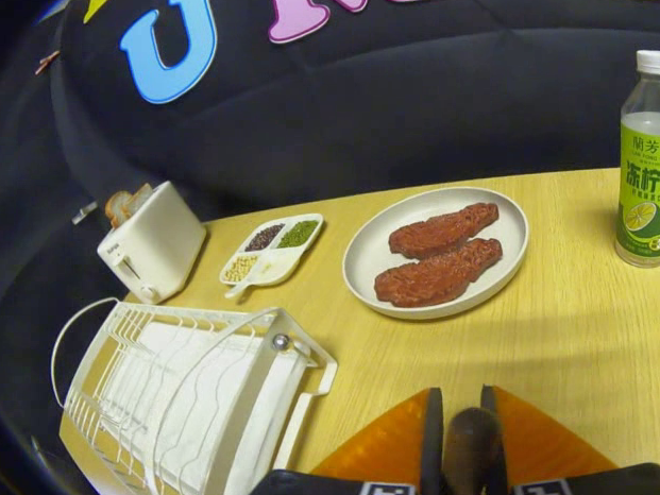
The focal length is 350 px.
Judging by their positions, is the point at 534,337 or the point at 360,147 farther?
the point at 360,147

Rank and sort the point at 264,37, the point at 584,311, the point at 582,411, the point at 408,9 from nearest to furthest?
the point at 582,411, the point at 584,311, the point at 408,9, the point at 264,37

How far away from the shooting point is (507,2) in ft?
1.051

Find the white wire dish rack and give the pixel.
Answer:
(190,398)

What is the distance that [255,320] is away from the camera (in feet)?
0.872

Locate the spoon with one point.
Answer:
[469,446]

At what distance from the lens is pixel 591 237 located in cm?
26.0

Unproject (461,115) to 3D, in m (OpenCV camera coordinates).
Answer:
(0.183, -0.232, 0.463)

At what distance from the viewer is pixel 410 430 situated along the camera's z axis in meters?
0.103

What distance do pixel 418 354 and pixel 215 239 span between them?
0.545 metres

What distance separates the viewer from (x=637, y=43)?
26.7 centimetres

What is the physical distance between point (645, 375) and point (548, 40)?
49.0cm

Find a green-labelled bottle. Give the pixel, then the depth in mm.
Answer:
(656, 165), 150 mm

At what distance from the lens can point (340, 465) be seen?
85 mm

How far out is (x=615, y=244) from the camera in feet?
0.755

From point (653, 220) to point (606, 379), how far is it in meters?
0.146

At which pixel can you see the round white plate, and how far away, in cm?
[367, 258], 38.8 cm

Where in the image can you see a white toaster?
(151, 241)

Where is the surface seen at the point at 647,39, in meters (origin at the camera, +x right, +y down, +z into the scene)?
(0.406, -0.371, 0.253)

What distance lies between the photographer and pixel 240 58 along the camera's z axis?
1.723ft

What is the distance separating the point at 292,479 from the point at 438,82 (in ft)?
1.745

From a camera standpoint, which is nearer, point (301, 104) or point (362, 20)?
point (362, 20)
